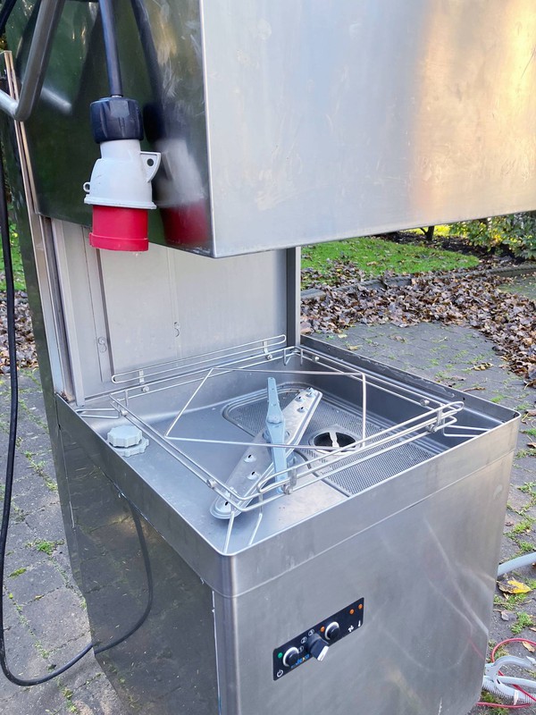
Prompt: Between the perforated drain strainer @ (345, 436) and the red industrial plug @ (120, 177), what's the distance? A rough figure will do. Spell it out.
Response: Sixty-one centimetres.

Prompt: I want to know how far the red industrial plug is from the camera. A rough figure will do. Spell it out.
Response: Ninety-six centimetres.

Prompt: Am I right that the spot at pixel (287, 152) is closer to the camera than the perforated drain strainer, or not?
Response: Yep.

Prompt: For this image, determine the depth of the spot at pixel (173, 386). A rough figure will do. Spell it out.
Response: One hundred forty-four centimetres.

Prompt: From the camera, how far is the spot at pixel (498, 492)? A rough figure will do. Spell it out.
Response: One hundred thirty centimetres.

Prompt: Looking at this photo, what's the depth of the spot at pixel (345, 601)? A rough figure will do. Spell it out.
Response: One hundred eleven centimetres.

